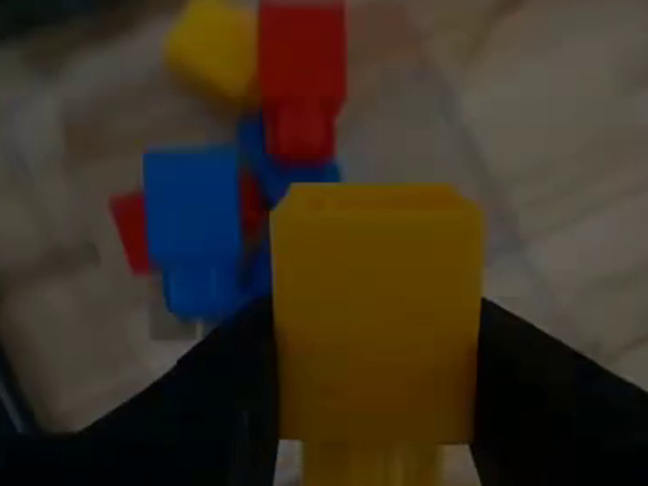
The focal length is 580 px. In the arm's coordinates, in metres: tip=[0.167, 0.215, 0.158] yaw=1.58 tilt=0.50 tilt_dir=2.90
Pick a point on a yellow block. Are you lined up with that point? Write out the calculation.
Yellow block: at (377, 317)
Where the gripper would land: (376, 324)
Offset right in the picture ≈ -0.005 m
Offset up in the picture ≈ 0.002 m
Picture right, in the arm's axes = (cos(yaw), sin(yaw)) = (cos(1.58), sin(1.58)) = (-0.009, 1.000)
Picture up, in the arm's axes = (-sin(yaw), cos(yaw)) = (-1.000, -0.009)
Move = offset right × picture right + offset up × picture up = -0.005 × (-0.009, 1.000) + 0.002 × (-1.000, -0.009) = (-0.002, -0.005) m
Goal = tip + move = (0.167, 0.215) + (-0.002, -0.005) = (0.165, 0.210) m
Distance to move = √((-0.002)² + (-0.005)²) = 0.005 m
Lined up (within 0.02 m)? 0.005 < 0.02, so yes
